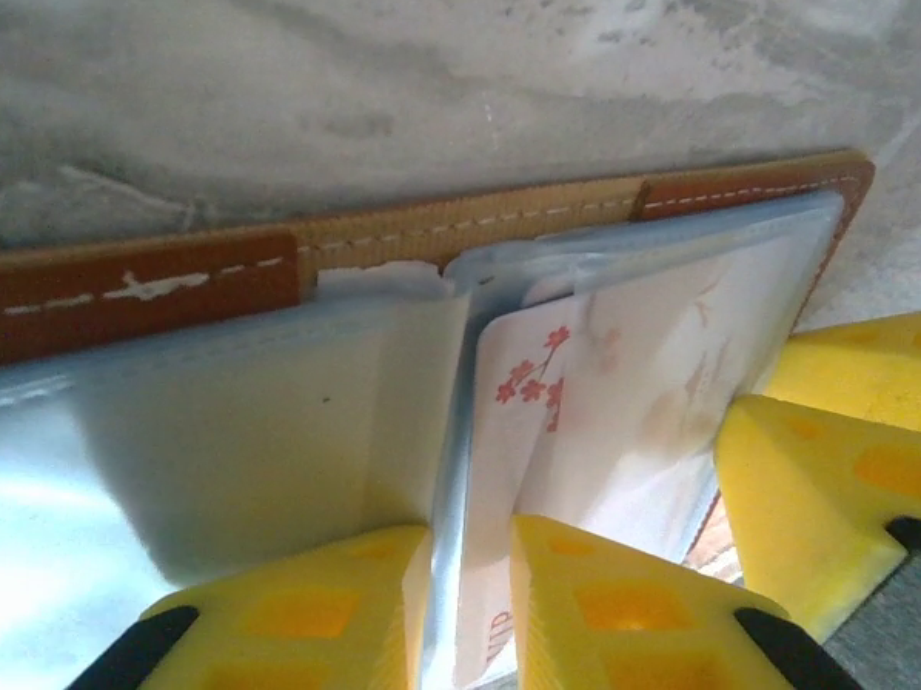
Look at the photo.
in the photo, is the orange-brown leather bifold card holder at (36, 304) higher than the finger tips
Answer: Yes.
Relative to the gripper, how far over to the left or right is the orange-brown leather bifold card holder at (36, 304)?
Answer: Approximately 0.033 m left.
